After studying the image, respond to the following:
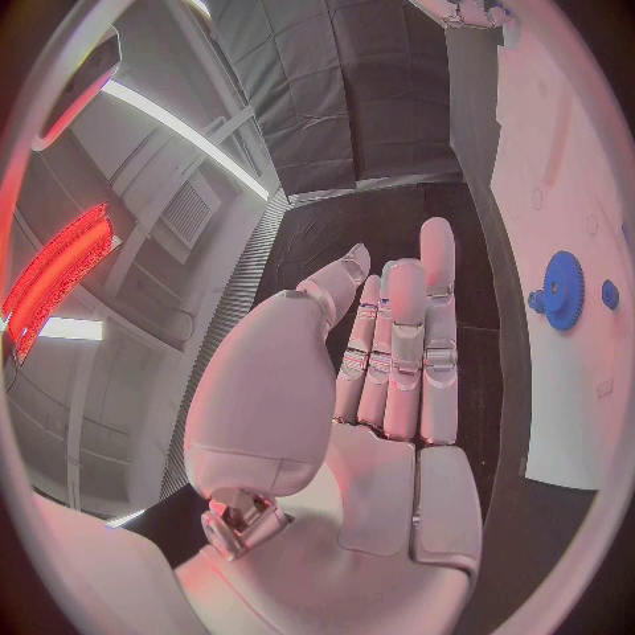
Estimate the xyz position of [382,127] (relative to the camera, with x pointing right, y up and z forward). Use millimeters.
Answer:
(377, 926, 818)

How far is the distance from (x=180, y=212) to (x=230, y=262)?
0.78 m

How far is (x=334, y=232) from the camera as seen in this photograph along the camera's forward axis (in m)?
1.08

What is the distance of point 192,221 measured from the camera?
152.8cm

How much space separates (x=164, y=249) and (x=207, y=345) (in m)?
1.00

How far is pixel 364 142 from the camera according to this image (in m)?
0.93

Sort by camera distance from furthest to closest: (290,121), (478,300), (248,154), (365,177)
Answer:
1. (248,154)
2. (365,177)
3. (290,121)
4. (478,300)

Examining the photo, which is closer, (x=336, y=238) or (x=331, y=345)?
(x=331, y=345)

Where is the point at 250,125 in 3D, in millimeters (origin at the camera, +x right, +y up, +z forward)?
(-945, 2090, 1778)

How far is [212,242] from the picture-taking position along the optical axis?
1649mm

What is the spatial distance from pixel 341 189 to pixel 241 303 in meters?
1.01

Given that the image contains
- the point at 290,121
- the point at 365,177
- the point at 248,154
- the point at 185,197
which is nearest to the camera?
the point at 290,121

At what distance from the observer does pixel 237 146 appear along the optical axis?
1927 mm

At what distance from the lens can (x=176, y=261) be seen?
1466 millimetres

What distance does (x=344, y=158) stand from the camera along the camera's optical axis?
103.0 centimetres

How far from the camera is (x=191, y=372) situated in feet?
3.93

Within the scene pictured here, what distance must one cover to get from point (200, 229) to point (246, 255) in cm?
78.4

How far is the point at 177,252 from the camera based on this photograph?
144.7 centimetres

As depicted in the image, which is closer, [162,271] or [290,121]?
[290,121]

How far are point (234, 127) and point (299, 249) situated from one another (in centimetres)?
191.4

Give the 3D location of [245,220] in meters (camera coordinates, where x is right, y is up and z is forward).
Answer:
(-0.821, 0.858, 1.747)

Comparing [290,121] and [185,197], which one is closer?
[290,121]

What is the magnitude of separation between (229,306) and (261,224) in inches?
28.59
